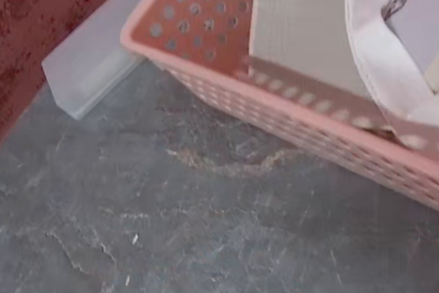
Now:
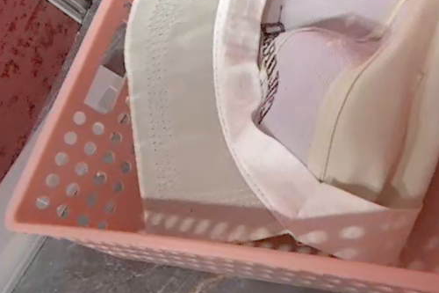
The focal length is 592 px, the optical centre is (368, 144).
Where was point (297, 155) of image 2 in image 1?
[416, 60]
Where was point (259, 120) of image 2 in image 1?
[387, 16]
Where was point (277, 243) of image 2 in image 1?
[379, 134]
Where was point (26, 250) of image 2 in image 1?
[120, 70]
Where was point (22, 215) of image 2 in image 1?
[136, 34]
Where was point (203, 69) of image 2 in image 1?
out of view
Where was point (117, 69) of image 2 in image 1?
out of view
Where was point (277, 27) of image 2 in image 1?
out of view
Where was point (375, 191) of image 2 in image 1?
out of view
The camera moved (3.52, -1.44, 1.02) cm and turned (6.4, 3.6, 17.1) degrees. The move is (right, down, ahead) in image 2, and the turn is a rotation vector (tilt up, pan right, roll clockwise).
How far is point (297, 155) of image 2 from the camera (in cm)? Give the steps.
In image 1: (416, 60)
Lens distortion: small, but non-square pixels can throw off triangulation
Estimated depth ~ 30.9 cm
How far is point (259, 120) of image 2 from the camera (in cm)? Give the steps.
In image 1: (387, 16)
Lens distortion: small, but non-square pixels can throw off triangulation
Estimated depth ~ 32.7 cm
